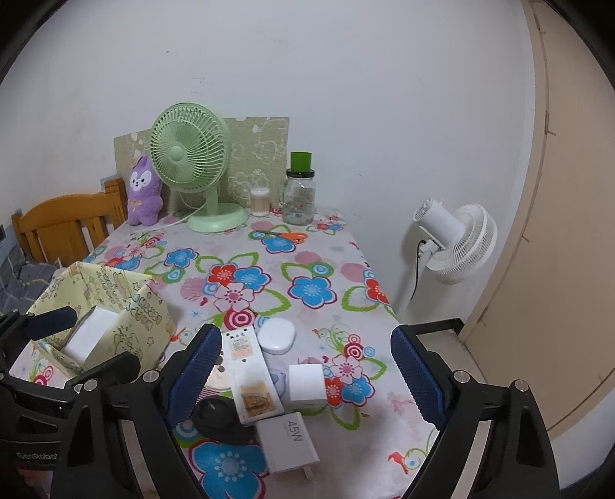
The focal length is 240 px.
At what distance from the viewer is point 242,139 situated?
601mm

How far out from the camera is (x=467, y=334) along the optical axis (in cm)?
109.5

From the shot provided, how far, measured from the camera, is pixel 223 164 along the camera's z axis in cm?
45.2

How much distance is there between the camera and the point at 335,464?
167 mm

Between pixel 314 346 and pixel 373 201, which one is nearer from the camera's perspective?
pixel 314 346

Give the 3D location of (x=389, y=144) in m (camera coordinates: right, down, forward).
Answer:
(0.260, -0.371, 0.639)

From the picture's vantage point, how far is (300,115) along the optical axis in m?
0.579

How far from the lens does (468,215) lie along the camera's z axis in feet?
2.007

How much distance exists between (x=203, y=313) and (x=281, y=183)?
48.6cm

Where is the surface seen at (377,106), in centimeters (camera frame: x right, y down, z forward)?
(21.5, -46.7, 57.1)

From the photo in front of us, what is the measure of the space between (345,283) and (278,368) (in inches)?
8.04

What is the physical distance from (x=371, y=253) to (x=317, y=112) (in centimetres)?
52.7

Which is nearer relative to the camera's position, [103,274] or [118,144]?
[103,274]

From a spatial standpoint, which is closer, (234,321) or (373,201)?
(234,321)

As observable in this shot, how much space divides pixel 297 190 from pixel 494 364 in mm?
1283

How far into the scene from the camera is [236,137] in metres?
0.595

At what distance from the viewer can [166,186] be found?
63.8cm

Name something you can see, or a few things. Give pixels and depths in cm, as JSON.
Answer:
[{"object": "white floor fan", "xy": [454, 238], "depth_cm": 61.4}, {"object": "remote", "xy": [250, 376], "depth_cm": 22.0}, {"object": "cube", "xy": [306, 386], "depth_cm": 22.4}]
